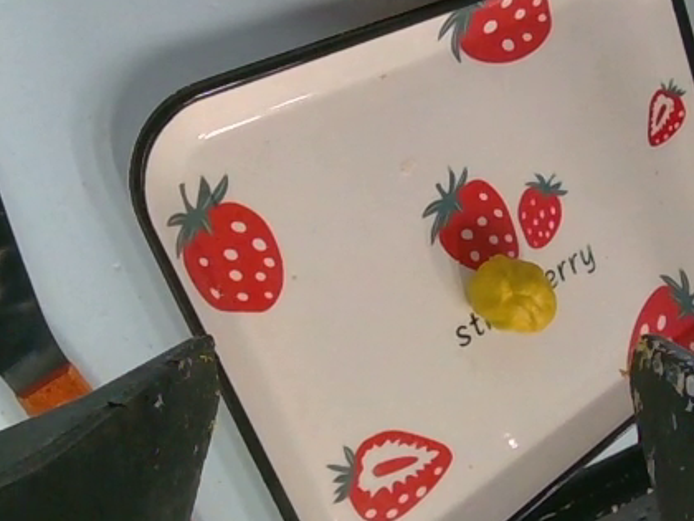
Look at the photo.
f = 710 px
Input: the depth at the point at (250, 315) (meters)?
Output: 0.325 m
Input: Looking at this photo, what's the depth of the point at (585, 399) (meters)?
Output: 0.415 m
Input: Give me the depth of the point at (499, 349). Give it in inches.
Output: 15.2 in
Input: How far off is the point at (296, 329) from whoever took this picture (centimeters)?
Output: 33.6 cm
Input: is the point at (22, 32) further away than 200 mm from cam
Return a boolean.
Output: true
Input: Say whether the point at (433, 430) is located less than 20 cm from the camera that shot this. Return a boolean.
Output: false
